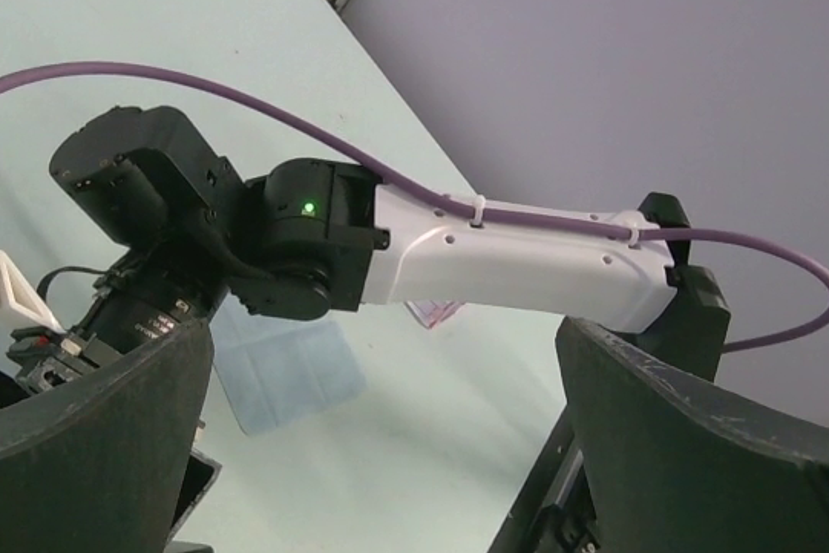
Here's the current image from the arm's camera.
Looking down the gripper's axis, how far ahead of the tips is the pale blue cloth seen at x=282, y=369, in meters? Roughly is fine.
0.16 meters
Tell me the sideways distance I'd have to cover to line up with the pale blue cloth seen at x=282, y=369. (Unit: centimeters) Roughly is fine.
left: 9 centimeters
